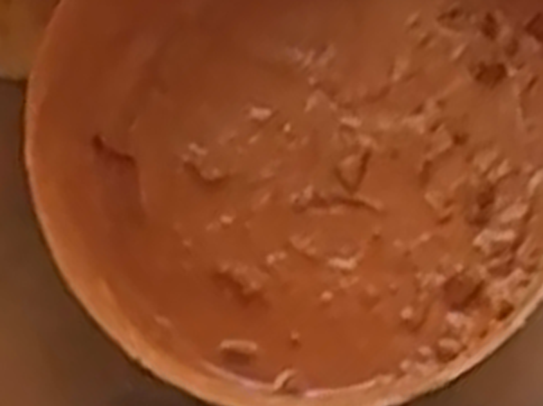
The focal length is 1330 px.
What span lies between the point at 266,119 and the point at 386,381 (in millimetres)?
99

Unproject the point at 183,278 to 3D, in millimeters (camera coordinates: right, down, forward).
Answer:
(-29, 25, 435)

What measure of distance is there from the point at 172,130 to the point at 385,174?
2.95 inches

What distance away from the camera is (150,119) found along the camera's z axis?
459 mm

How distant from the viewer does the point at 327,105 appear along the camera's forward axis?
17.65 inches

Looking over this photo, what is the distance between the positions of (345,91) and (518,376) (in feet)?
0.364

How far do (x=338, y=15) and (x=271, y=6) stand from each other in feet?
0.081

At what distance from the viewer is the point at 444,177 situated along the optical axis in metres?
0.432

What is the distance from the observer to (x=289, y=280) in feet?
1.420

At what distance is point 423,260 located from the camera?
0.427m

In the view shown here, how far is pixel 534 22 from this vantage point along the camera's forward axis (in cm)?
43.7

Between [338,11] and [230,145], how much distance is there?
6.1 cm

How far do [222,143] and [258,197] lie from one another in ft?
0.077

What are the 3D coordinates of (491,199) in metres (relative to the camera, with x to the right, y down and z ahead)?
(0.070, -0.001, 0.425)

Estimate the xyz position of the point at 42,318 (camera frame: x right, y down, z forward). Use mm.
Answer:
(-77, 39, 445)

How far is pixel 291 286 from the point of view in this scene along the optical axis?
0.431m

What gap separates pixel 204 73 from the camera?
46.3 cm

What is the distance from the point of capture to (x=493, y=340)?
38.9 centimetres
